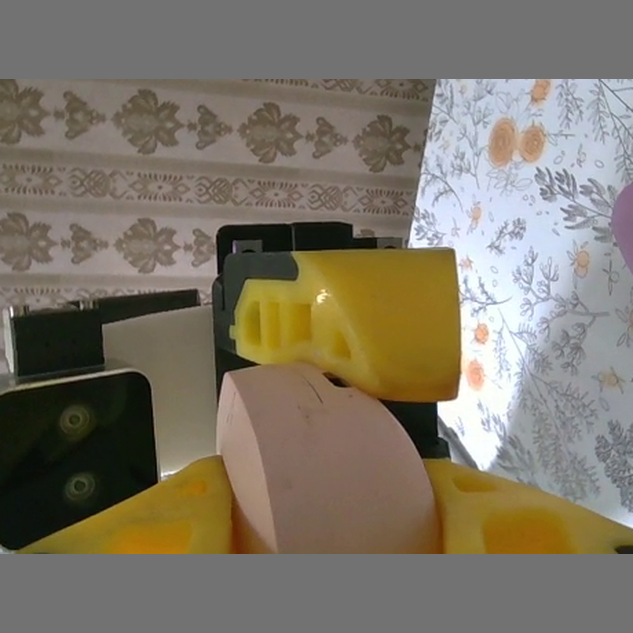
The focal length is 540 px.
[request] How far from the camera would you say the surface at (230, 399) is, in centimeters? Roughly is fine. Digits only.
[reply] 9
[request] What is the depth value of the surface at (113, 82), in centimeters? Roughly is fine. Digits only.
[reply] 55
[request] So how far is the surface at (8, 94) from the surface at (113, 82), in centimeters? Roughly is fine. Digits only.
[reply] 10
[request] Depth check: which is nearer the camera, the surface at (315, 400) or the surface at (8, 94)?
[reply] surface at (315, 400)
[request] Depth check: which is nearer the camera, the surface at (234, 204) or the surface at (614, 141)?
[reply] surface at (614, 141)
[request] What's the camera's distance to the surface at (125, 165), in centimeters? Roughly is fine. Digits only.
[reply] 59
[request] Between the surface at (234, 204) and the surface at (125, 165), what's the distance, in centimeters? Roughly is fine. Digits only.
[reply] 13
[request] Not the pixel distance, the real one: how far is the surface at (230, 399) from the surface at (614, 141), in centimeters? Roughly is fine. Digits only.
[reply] 33
